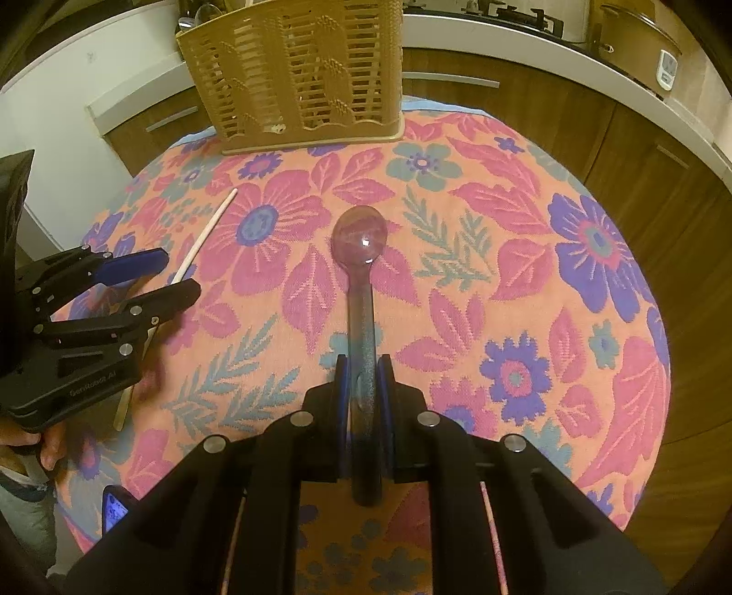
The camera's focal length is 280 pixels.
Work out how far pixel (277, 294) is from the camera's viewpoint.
6 in

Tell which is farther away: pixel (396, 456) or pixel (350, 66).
Pixel (350, 66)

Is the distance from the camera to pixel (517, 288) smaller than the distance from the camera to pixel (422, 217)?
Yep

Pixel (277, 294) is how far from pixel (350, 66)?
7 in

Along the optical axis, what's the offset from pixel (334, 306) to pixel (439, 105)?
4 in

